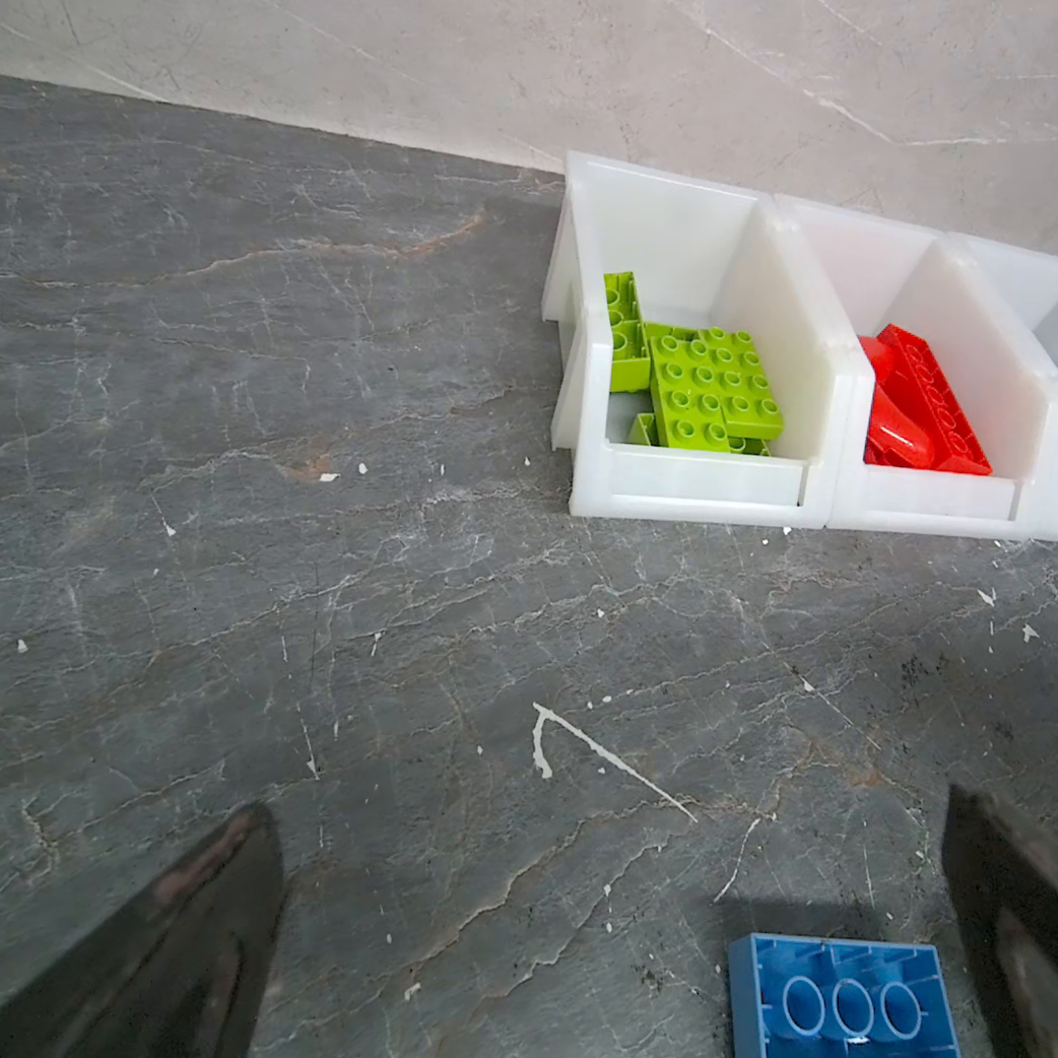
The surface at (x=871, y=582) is 0.00m above the table.
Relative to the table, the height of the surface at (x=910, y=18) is 0.14m.
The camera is 0.25m above the table.
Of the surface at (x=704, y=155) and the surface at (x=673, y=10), the surface at (x=704, y=155) is lower.
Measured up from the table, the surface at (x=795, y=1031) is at 0.02m.
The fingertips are 0.15m off the table.
